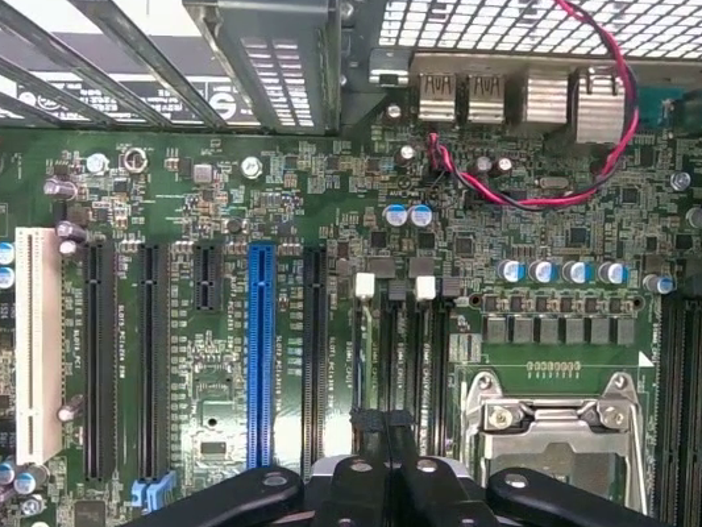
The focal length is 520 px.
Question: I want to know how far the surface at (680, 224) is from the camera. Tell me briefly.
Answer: Roughly 206 mm from the viewpoint.

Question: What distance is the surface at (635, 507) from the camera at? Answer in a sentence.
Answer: The surface at (635, 507) sits about 206 mm away.

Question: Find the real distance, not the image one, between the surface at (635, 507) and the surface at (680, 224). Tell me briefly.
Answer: Just about 116 mm.

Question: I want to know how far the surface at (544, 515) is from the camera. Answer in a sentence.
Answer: It's about 91 mm away.

